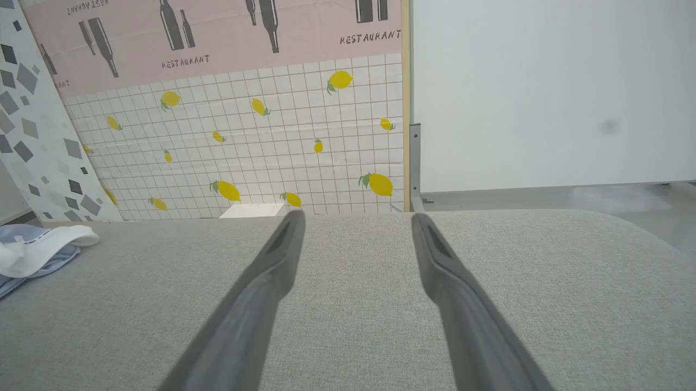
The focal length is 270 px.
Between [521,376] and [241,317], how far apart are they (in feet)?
0.21

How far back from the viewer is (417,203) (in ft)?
3.45

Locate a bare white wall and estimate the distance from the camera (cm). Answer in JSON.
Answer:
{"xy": [544, 92], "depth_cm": 93.0}

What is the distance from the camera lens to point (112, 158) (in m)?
1.03

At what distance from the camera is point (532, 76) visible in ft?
3.00

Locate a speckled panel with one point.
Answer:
(33, 135)

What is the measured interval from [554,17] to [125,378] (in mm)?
1278

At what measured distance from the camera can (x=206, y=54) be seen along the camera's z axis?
2.704 feet

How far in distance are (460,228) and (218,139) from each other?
87.4cm

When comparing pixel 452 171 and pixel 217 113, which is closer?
pixel 217 113

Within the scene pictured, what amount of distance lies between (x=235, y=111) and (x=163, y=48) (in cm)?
28.6

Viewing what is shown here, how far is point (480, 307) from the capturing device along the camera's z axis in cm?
6.8

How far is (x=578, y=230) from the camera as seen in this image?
368 millimetres

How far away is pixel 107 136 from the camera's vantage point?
99.2 cm

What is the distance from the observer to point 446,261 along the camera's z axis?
0.08 m

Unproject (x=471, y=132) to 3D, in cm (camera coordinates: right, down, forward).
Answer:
(46.2, -23.4, 101.8)

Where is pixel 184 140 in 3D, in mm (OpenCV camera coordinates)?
(-602, -195, 965)

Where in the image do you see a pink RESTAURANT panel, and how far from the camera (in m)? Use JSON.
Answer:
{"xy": [217, 37], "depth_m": 0.800}

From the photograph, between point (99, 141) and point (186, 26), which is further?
point (99, 141)

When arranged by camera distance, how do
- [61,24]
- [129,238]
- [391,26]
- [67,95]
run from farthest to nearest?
1. [67,95]
2. [61,24]
3. [391,26]
4. [129,238]
